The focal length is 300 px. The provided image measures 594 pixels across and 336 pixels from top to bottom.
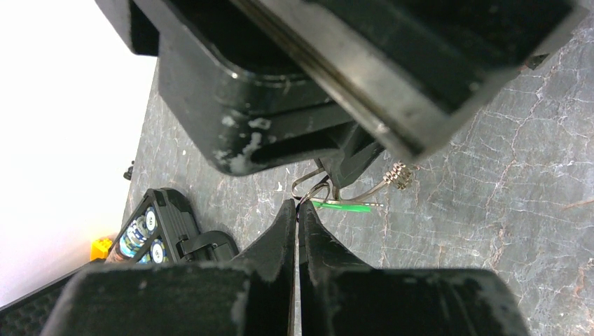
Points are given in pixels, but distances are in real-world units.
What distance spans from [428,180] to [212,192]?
0.952 feet

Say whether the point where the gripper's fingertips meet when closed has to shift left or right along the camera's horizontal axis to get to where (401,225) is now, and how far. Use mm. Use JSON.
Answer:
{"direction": "right", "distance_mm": 89}

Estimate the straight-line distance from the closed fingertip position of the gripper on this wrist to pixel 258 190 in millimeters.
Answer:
229

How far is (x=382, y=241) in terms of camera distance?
0.275 metres

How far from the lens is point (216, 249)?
0.380 metres

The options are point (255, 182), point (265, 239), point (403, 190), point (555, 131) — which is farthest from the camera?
point (255, 182)

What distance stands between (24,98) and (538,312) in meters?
0.647

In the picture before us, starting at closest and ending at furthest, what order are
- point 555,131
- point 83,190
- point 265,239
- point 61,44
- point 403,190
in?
point 265,239, point 555,131, point 403,190, point 61,44, point 83,190

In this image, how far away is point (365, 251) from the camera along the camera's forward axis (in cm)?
28.4

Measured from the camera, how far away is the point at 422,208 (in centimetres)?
25.5

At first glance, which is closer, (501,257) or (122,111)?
(501,257)

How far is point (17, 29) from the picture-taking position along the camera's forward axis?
16.02 inches

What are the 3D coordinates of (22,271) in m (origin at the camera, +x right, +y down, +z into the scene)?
(-0.492, 0.180, 0.530)

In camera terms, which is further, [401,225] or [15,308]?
[15,308]

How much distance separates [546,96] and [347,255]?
0.211 metres

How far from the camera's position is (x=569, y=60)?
0.652 feet

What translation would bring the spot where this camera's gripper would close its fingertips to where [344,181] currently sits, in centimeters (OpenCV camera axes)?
(2.2, -1.3, -0.5)

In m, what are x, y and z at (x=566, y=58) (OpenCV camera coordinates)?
(0.176, -0.074, 0.200)

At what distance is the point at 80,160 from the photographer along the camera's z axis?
1.732ft

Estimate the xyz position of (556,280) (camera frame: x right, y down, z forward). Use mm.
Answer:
(171, 75, 201)

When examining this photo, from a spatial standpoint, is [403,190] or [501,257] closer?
[501,257]

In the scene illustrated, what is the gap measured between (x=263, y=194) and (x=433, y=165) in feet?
0.648

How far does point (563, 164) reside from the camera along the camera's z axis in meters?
0.200

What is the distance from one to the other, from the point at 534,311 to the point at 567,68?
16.6 cm

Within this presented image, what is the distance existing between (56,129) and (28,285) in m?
0.302

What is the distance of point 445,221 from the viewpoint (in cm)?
24.3

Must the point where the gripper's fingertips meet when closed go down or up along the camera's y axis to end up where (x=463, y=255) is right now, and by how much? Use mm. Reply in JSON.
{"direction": "down", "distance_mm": 49}
